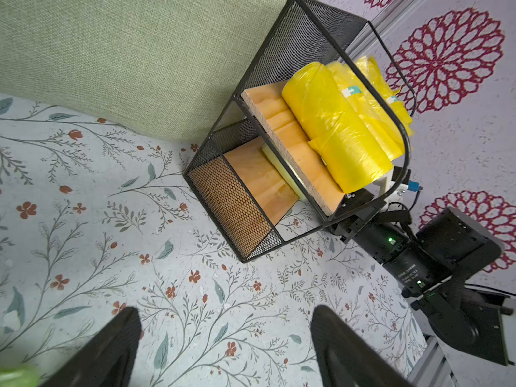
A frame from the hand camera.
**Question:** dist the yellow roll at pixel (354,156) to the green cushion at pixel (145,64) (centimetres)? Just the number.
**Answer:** 22.3

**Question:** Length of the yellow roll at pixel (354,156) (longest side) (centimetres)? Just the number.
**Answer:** 13.0

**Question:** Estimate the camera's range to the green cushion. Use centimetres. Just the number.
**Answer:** 21.7

